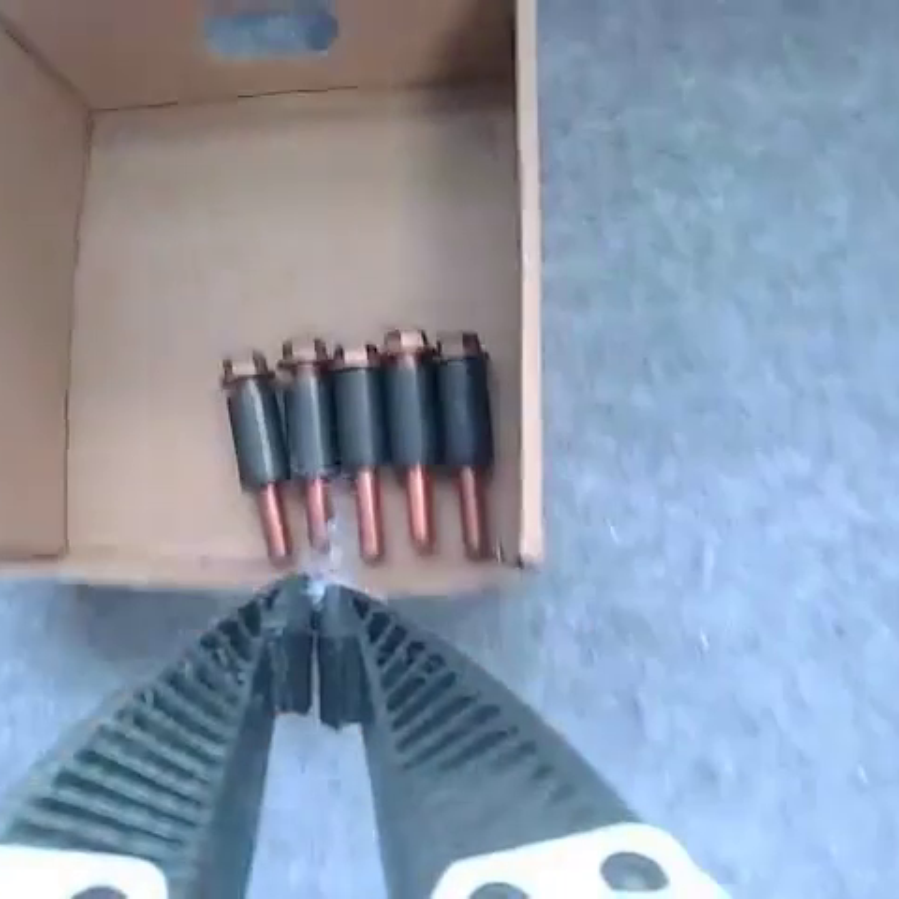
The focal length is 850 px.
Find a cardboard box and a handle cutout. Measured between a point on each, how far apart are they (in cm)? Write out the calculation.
Cardboard box: at (6, 336), depth ≈ 29.1 cm
Handle cutout: at (268, 29), depth ≈ 31.0 cm
Difference in the image plane ≈ 14.2 cm
Depth difference = 31.0 − 29.1 = 1.9 cm
Distance = √(difference in the image plane² + depth difference²) = √(14.2² + 1.9²) = 14.3 cm
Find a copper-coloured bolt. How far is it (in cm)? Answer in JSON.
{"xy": [420, 508], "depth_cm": 29.6}
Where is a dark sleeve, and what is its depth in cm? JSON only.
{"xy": [411, 414], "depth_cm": 29.2}
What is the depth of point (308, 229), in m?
0.327
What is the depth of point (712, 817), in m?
0.274
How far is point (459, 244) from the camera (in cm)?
31.4
